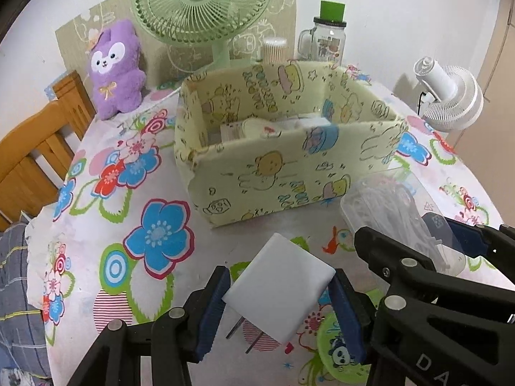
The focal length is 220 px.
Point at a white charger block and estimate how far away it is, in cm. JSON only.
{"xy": [276, 292], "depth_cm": 10.0}
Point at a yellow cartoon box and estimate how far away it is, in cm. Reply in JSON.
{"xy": [268, 139], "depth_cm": 13.7}
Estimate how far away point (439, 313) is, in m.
0.047
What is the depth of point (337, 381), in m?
0.141
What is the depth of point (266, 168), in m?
0.156
